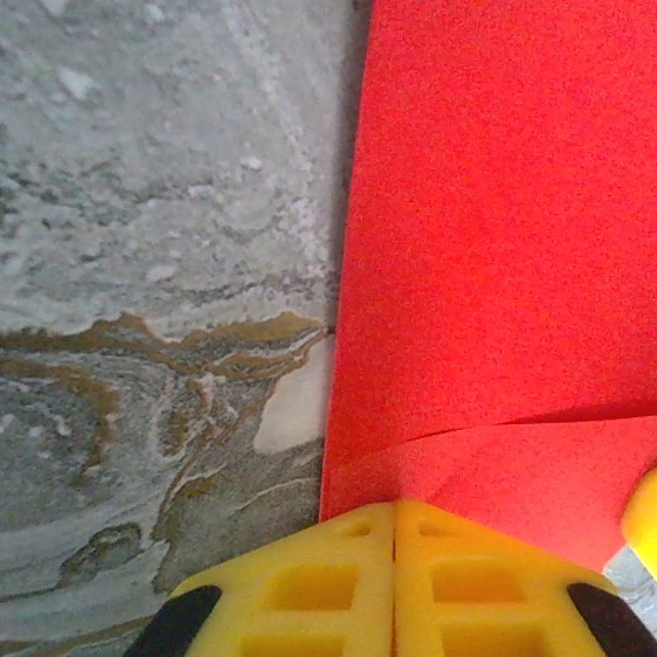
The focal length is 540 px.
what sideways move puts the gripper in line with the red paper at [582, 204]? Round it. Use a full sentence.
The arm's lateral step to align the jaws with the red paper is 3 centimetres right.
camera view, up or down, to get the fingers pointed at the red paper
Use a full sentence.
Pointing the TCP at the red paper means moving it in the image up.
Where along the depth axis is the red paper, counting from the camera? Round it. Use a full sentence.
From the viewpoint of this photo, the red paper is 8 centimetres away.
